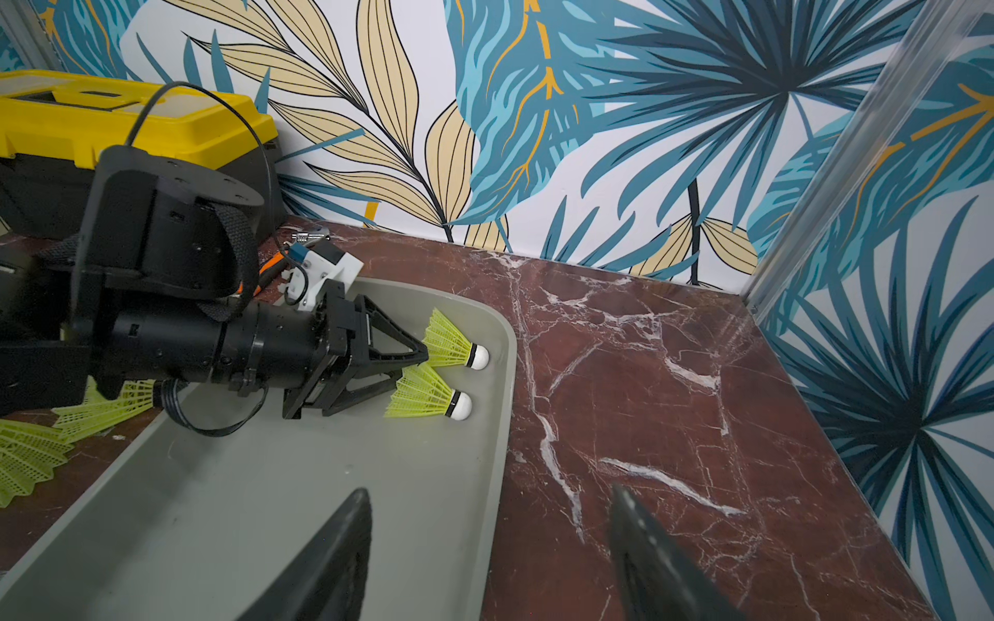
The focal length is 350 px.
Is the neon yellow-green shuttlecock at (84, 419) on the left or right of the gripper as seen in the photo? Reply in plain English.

The lateral correction needed for the neon yellow-green shuttlecock at (84, 419) is to the left.

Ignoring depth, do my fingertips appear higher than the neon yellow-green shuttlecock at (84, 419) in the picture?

No.

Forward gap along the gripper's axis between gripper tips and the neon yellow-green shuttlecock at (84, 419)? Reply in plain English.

The neon yellow-green shuttlecock at (84, 419) lies ahead of the gripper tips, along the gripper axis, by 15.7 centimeters.

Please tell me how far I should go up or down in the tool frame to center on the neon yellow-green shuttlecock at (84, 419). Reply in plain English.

The TCP, moving up or down in the gripper frame to center on the neon yellow-green shuttlecock at (84, 419), needs to go 12.2 centimeters down.

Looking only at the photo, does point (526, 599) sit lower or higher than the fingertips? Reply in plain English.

Point (526, 599) is lower in the photo.

